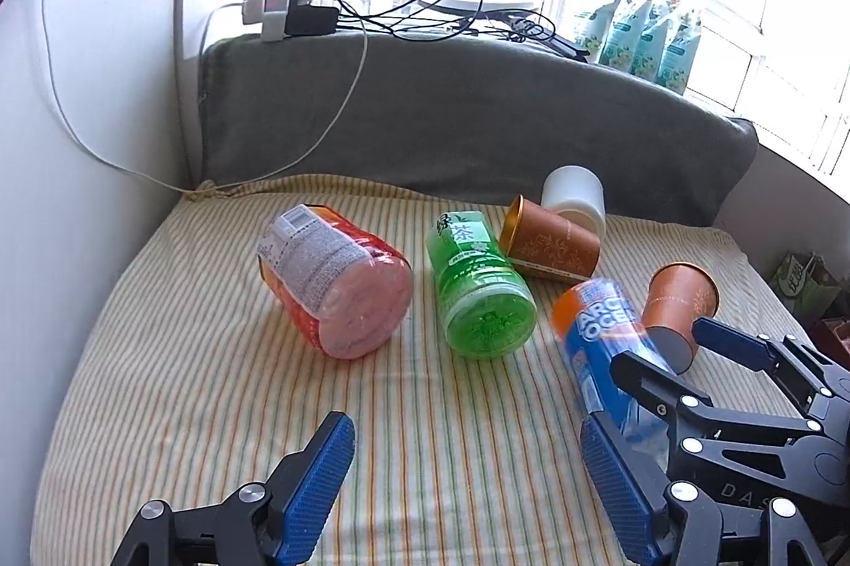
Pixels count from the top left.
Operator: if the fingers only open to 0.08 m, is the brown paper cup at (541, 243) too wide for them?
A. Yes B. No
Robot: B
Operator: Which is it for the brown paper cup at (541, 243) to reach the striped cushion at (466, 555): farther from the camera, or closer to it?
A. closer B. farther
Robot: A
Operator: Camera directions only: what left/right, up/down and forward/back move takes the green tea bottle at (487, 310) to the brown paper cup at (541, 243)?
A. 0.050 m left / 0.058 m up / 0.071 m forward B. 0.050 m right / 0.058 m up / 0.071 m forward C. 0.050 m right / 0.058 m down / 0.071 m forward D. 0.050 m left / 0.058 m down / 0.071 m forward
Robot: B
Operator: What displacement of the brown paper cup at (541, 243), in camera-frame left/right, up/down and forward/back, would make it coincide with the white cup at (572, 191)?
A. 0.043 m right / 0.065 m up / 0.047 m forward B. 0.043 m left / 0.065 m up / 0.047 m forward C. 0.043 m left / 0.065 m down / 0.047 m forward D. 0.043 m right / 0.065 m down / 0.047 m forward
Robot: A
Operator: Does the striped cushion at (466, 555) need to move down or up in the image so that it reaches the brown paper cup at (541, 243)?
A. down B. up
Robot: B
Operator: Is the measured width of the green tea bottle at (487, 310) below 0.03 m?
A. No B. Yes
Robot: A
